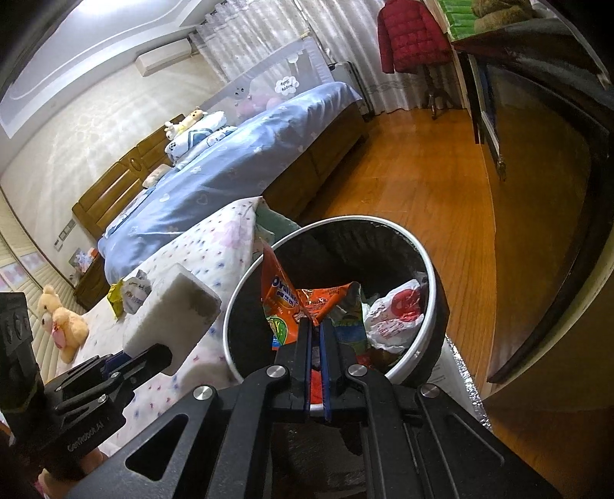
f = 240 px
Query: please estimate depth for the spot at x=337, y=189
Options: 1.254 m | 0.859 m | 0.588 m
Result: 1.254 m
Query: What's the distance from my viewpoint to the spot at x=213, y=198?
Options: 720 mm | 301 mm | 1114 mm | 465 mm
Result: 720 mm
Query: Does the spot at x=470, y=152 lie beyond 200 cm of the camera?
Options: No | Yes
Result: No
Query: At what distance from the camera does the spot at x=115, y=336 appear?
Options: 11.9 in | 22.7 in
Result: 11.9 in
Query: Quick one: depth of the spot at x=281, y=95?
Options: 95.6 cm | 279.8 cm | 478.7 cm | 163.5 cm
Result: 163.5 cm
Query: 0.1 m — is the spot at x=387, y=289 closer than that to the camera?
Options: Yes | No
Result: No
